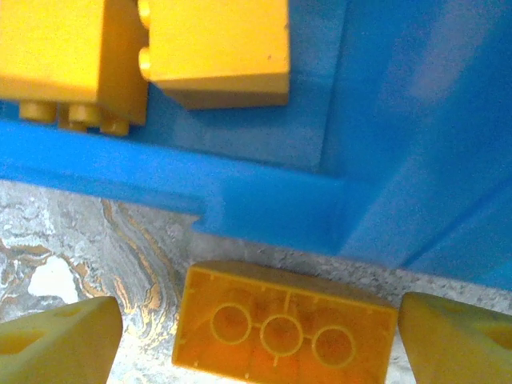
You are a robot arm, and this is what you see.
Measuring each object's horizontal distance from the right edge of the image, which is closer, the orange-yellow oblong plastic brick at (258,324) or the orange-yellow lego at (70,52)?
The orange-yellow oblong plastic brick
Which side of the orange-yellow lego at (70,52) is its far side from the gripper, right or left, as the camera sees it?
Left
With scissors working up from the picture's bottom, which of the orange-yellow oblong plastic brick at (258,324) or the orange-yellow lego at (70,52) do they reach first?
The orange-yellow oblong plastic brick
